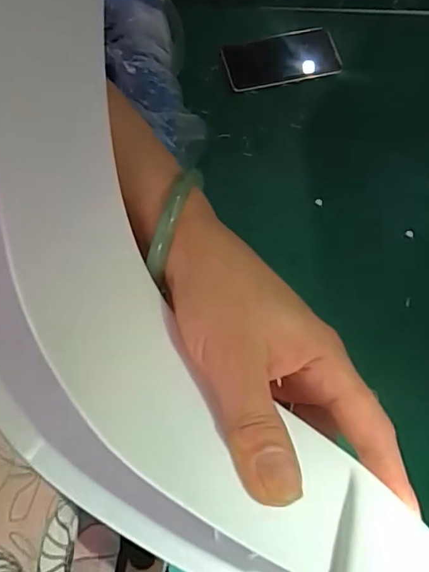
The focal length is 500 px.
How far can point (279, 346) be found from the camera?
24.2 cm

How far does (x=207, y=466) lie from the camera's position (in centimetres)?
23.7

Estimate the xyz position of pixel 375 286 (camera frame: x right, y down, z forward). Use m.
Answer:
(0.189, -0.004, 0.623)

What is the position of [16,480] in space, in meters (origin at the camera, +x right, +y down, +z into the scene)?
(-0.083, 0.078, 0.221)

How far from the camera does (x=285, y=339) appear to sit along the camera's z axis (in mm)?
240

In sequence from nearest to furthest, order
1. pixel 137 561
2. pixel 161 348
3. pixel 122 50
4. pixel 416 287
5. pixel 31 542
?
pixel 31 542 → pixel 161 348 → pixel 137 561 → pixel 122 50 → pixel 416 287

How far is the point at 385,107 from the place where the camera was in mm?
647

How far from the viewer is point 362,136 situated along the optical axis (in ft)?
2.11

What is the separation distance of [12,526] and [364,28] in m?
0.75

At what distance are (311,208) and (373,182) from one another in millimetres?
86

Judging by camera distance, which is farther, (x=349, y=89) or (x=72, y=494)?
(x=349, y=89)

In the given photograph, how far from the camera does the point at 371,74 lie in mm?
655

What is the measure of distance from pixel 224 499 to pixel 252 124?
20.12 inches

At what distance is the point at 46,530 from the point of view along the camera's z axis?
227 mm

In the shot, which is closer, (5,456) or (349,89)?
(5,456)

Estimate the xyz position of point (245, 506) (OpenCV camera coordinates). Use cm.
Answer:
(1.1, 8.7, 22.8)

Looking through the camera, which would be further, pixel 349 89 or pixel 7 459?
pixel 349 89

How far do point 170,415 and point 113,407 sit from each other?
27 mm

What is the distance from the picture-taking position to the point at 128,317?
0.25 metres

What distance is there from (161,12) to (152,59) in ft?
0.24

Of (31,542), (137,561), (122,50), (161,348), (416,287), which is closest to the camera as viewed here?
(31,542)

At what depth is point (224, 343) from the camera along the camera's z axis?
0.22m

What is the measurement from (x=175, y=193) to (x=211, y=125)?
0.41m
